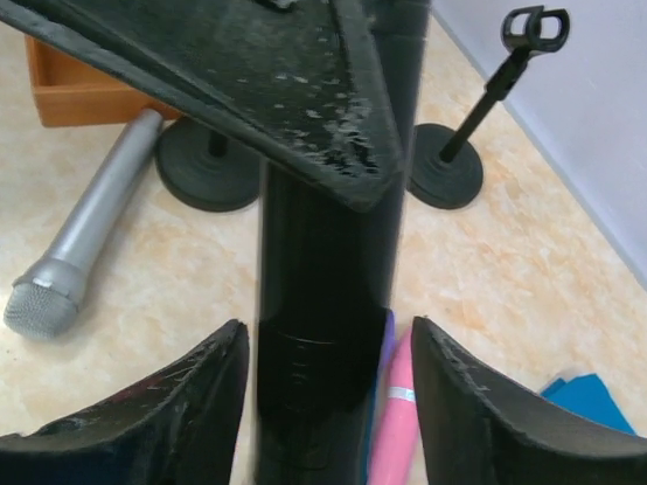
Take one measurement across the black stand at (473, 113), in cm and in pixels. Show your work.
Physical span ≈ 21.7 cm
Edges: (424, 201), (534, 7)
Apparent span = √((534 − 424)² + (201 − 7)²) = 223 px
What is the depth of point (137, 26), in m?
0.080
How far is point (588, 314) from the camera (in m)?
0.574
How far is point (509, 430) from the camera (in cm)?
7.4
